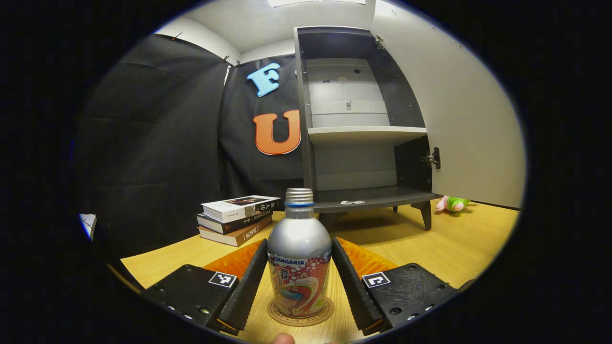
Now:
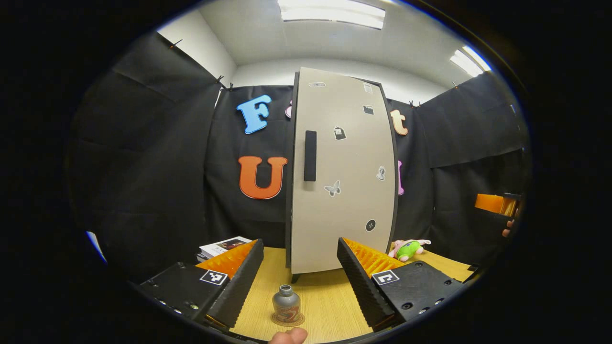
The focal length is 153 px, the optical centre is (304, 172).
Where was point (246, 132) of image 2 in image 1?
[259, 95]
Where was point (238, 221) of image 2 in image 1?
[254, 182]
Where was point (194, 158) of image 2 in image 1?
[207, 124]
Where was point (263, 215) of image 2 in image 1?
[283, 173]
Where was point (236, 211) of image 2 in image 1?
[254, 173]
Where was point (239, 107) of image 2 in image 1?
[249, 76]
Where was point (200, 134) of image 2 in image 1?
[211, 102]
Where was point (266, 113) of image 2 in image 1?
[276, 77]
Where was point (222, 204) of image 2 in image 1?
[238, 167]
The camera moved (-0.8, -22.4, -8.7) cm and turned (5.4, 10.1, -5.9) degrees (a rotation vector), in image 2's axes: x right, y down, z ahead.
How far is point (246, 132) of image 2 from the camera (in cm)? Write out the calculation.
Same point in image 1: (259, 95)
Lens distortion: too large to triangulate
Depth by eye ≈ 92.3 cm
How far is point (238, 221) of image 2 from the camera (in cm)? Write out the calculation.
Same point in image 1: (254, 182)
Lens distortion: too large to triangulate
Depth by eye ≈ 82.0 cm
